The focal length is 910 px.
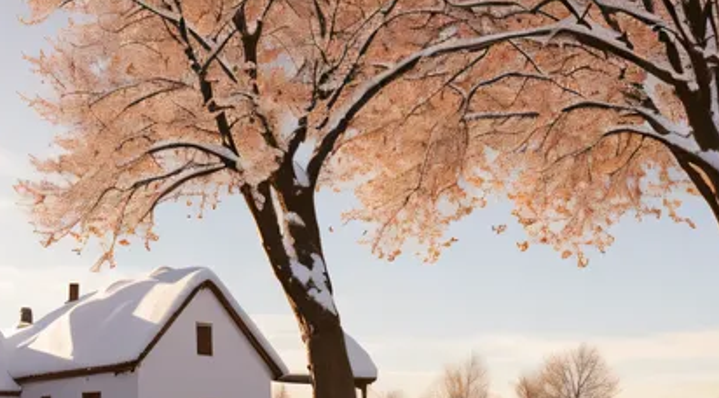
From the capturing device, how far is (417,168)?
14497 millimetres

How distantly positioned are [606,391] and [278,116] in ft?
182

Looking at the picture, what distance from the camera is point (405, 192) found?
1473 cm

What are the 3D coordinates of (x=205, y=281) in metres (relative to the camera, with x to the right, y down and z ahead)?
(-5.82, 3.13, 35.48)

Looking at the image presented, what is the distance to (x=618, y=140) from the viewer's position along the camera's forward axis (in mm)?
14791

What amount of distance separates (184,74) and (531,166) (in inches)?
232

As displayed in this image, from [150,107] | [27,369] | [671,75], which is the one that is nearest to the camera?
[671,75]

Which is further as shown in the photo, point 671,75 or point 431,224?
point 431,224

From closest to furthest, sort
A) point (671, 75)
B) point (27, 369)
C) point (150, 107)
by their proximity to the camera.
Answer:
point (671, 75) → point (150, 107) → point (27, 369)

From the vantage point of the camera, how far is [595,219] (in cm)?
1602

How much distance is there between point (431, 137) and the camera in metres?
13.6

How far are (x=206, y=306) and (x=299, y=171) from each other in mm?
22421

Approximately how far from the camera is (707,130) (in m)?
12.3

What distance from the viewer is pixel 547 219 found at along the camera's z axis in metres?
16.2

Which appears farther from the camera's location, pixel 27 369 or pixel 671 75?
pixel 27 369

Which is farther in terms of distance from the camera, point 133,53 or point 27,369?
point 27,369

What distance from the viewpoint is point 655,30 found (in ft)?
42.8

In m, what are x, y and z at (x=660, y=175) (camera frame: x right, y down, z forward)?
(5.43, -0.42, 16.10)

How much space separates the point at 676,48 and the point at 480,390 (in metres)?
67.4

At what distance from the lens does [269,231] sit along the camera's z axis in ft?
46.2

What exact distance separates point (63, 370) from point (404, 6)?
25167 millimetres

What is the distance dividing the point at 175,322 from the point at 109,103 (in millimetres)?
20690

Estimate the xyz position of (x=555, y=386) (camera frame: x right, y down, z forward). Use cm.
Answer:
(1389, 1327, 6411)
